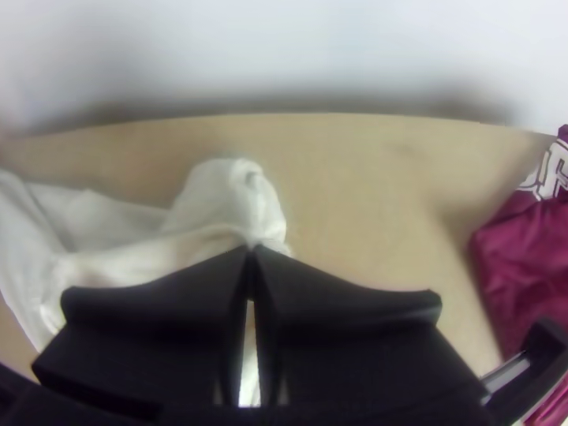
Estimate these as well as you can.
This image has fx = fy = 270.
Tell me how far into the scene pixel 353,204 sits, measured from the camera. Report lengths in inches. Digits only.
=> 7.4
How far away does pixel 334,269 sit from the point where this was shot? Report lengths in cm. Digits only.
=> 17.1
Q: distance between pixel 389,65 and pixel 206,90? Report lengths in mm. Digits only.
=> 261
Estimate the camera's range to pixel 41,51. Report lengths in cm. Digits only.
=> 26.2
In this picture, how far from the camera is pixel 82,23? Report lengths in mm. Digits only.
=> 231
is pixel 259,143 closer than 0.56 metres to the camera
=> yes
